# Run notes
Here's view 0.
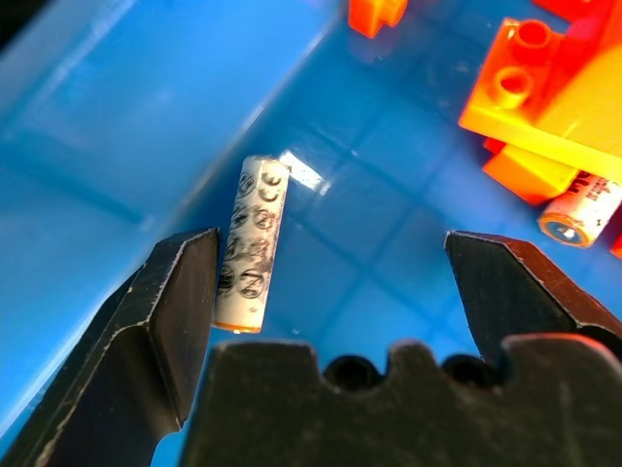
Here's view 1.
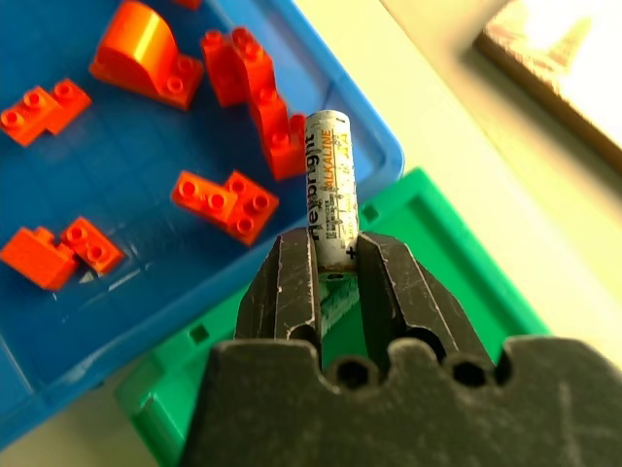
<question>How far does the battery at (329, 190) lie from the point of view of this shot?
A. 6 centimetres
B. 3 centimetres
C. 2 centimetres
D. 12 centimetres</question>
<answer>D</answer>
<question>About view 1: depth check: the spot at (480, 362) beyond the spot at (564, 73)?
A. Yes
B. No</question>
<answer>B</answer>
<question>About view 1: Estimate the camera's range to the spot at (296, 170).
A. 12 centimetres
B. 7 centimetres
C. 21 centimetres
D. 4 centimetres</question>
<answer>C</answer>
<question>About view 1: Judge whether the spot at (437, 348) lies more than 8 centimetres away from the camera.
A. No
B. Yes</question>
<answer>A</answer>
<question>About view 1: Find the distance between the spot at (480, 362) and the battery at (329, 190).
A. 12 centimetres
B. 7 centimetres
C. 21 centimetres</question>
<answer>B</answer>
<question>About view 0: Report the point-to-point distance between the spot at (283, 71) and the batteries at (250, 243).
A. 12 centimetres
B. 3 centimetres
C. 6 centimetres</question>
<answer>C</answer>
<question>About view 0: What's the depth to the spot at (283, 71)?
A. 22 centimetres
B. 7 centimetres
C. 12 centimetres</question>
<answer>C</answer>
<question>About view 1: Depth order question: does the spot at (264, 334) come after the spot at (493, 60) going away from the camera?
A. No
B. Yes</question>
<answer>A</answer>
